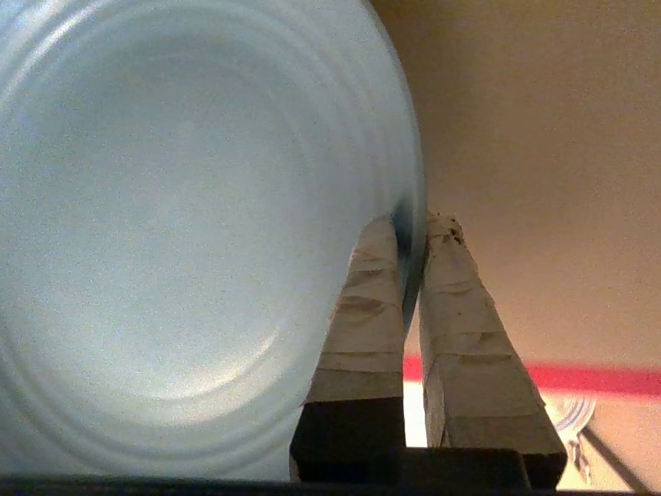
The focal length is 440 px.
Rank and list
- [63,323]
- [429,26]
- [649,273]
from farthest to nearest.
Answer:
1. [63,323]
2. [429,26]
3. [649,273]

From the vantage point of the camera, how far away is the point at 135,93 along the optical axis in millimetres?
178

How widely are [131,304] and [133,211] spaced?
0.119ft

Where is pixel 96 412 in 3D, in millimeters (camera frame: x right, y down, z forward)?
(-89, 63, 175)

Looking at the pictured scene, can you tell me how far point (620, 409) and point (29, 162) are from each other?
9.28 inches

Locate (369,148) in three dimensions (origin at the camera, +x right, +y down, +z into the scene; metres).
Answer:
(0.012, -0.031, 0.137)

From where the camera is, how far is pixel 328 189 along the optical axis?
15.0 centimetres

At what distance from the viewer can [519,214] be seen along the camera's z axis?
0.139 meters

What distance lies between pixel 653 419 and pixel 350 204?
4.69 inches

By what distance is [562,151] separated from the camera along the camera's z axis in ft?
0.451

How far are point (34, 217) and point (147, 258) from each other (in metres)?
0.052

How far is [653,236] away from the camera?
129 mm

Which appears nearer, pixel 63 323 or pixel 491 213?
pixel 491 213

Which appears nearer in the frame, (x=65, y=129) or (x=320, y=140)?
(x=320, y=140)

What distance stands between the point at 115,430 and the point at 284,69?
0.147 metres

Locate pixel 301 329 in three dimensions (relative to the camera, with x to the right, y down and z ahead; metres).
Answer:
(-0.010, 0.028, 0.155)

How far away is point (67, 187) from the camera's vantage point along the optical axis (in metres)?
0.186

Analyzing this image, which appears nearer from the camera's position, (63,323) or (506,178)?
(506,178)

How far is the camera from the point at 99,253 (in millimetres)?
183

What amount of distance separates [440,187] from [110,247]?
5.12 inches

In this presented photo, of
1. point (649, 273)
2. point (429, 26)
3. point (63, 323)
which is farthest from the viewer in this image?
point (63, 323)

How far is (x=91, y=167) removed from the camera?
0.184 meters

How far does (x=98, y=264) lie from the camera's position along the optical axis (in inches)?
7.20
